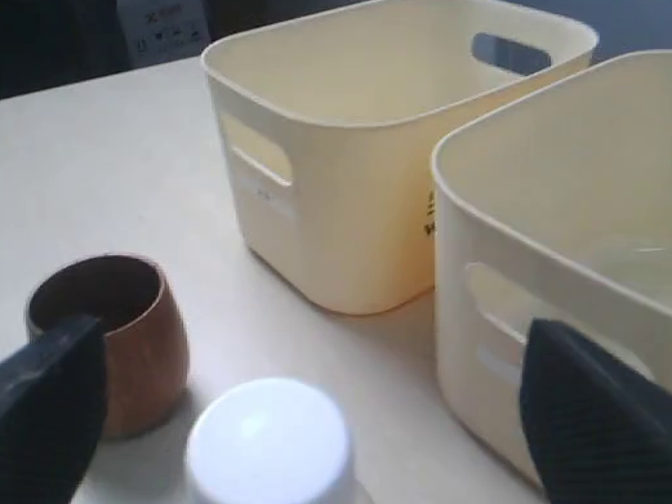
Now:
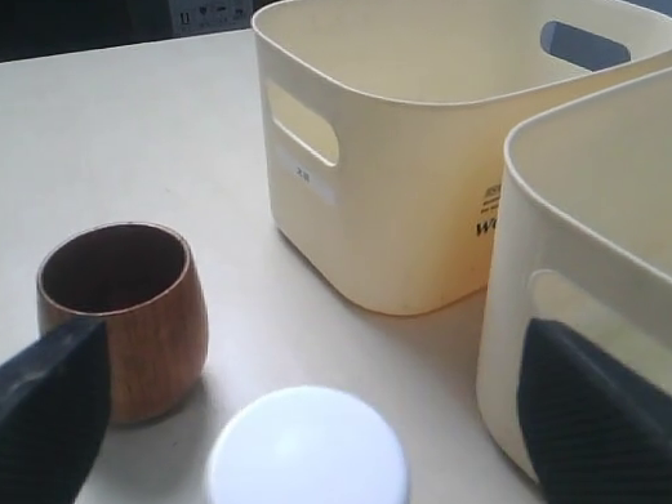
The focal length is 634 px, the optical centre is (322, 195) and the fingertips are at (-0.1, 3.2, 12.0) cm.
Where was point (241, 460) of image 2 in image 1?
[215, 443]
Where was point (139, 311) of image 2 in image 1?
[122, 333]
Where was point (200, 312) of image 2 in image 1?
[179, 330]
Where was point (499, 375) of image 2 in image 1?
[453, 360]
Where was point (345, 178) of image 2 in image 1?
[300, 196]
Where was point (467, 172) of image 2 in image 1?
[410, 180]
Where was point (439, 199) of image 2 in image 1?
[386, 207]
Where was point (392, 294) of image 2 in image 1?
[356, 296]
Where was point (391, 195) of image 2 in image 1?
[343, 207]
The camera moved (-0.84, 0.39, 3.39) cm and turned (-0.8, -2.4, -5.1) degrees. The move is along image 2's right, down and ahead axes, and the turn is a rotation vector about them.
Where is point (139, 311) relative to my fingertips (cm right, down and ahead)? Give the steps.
Match in image 1: (122, 333)
Lens distortion: small
Corrected for the turn = (122, 333) rotated by (0.8, 2.4, 5.1) degrees = (140, 305)
Parallax in y = 305 - 311 = -6 px, too small to triangulate
Depth ≈ 26.5 cm
Right of the camera = (x - centre x) · depth / focal length = (139 - 322) · 26.5 / 634 = -7.6 cm
Down from the camera = (y - centre y) · depth / focal length = (311 - 195) · 26.5 / 634 = 4.8 cm
From the fingertips = (right, down, depth) - fingertips = (-7.6, 4.8, 26.5) - (-0.1, 3.2, 12.0) = (-7.5, 1.6, 14.5) cm
Between the fingers? no
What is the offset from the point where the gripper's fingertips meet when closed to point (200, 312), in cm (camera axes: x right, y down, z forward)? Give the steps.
Match in image 1: (179, 330)
Lens distortion: small
Corrected for the turn = (179, 330) rotated by (0.8, 2.4, 5.1) degrees = (196, 308)
Parallax in x = 196 - 200 = -4 px, too small to triangulate
Depth ≈ 30.3 cm
Right of the camera = (x - centre x) · depth / focal length = (200 - 322) · 30.3 / 634 = -5.8 cm
Down from the camera = (y - centre y) · depth / focal length = (312 - 195) · 30.3 / 634 = 5.6 cm
From the fingertips = (right, down, depth) - fingertips = (-5.8, 5.6, 30.3) - (-0.1, 3.2, 12.0) = (-5.7, 2.4, 18.3) cm
Between the fingers? no
